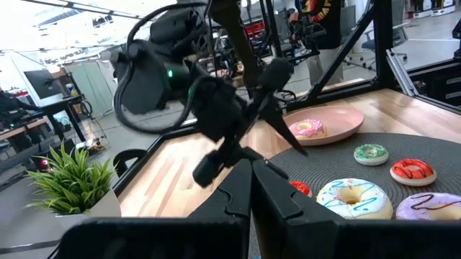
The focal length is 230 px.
If the camera pans steadily, which direction, right or left, keeps the white donut @ (351, 196) in view the longest? Format: JSON
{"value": "right"}
Pushing the pink-frosted donut @ (310, 129) from its right side in the image, would it travel toward the edge or the middle of the photo? Format: JSON
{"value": "the middle"}
With image x growing to the right, if the target is the lilac donut @ (426, 206) and the gripper is at the pink-frosted donut @ (310, 129), is the error (target x minus gripper x) negative or positive? Format: JSON
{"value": "positive"}
If a sheet slid horizontally across the camera's lens and covered the white donut @ (351, 196) before the lilac donut @ (426, 206), which side did it come in from, left or right? Format: JSON
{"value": "left"}
With y measured upward from the image's bottom edge, which of the white donut @ (351, 196) or the pink-frosted donut @ (310, 129) comes first when sorting by y descending? Format: JSON
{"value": "the pink-frosted donut"}
